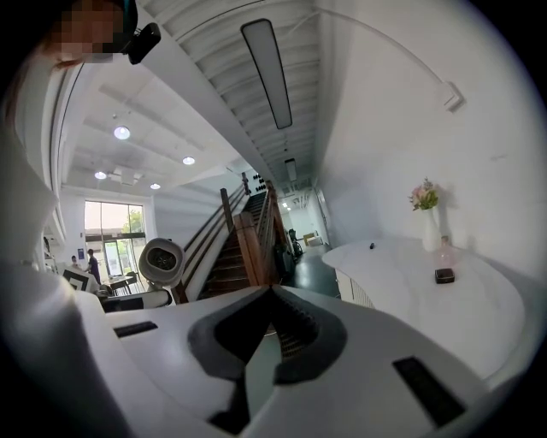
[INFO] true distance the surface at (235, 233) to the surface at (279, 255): 1.34 m
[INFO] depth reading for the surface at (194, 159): 3.62 m
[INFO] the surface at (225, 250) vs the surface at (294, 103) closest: the surface at (294, 103)
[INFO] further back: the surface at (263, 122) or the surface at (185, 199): the surface at (185, 199)
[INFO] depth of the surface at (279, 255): 2.43 m
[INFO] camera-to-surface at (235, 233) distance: 3.16 m
